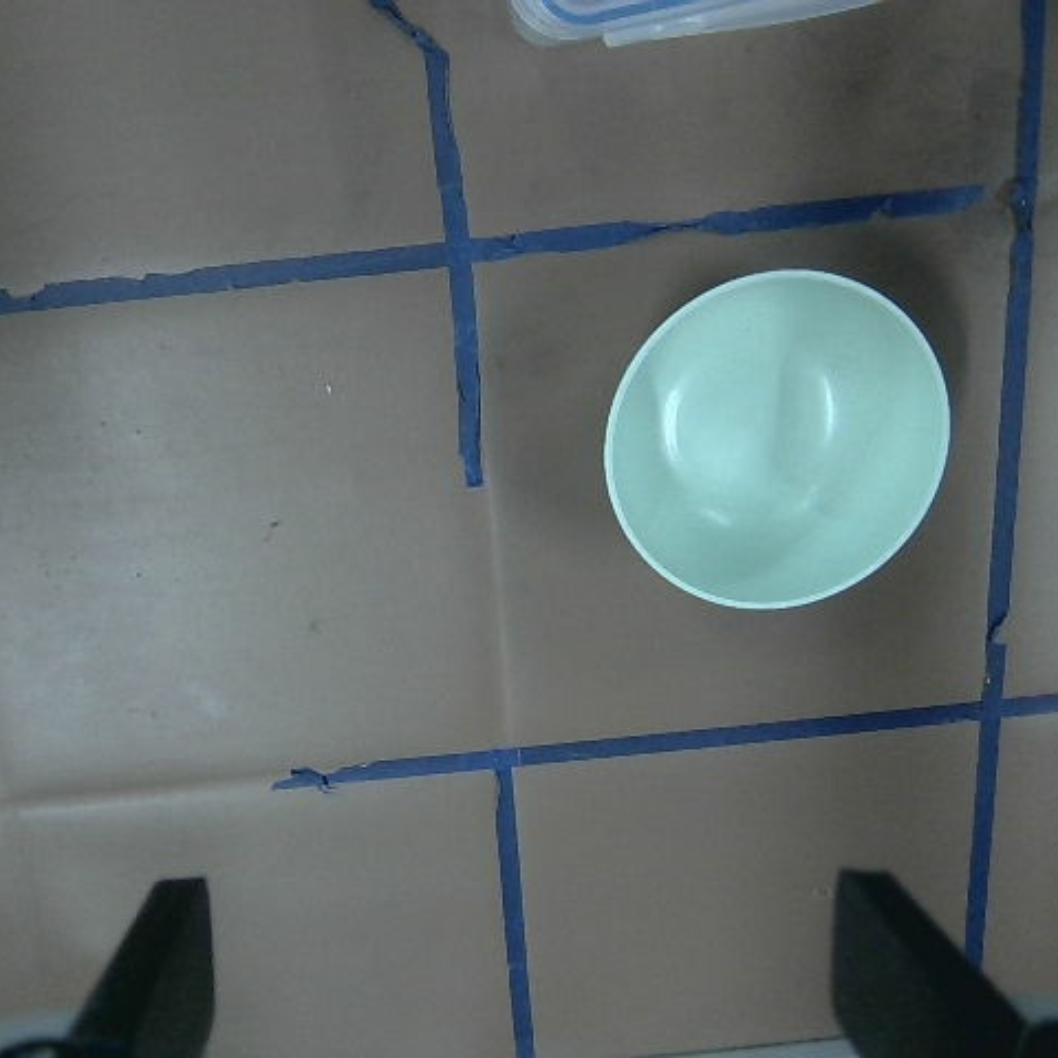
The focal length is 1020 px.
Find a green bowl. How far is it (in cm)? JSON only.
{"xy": [776, 446], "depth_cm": 44.8}
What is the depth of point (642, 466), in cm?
43.8
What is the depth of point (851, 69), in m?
0.410
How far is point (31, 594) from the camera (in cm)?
46.7
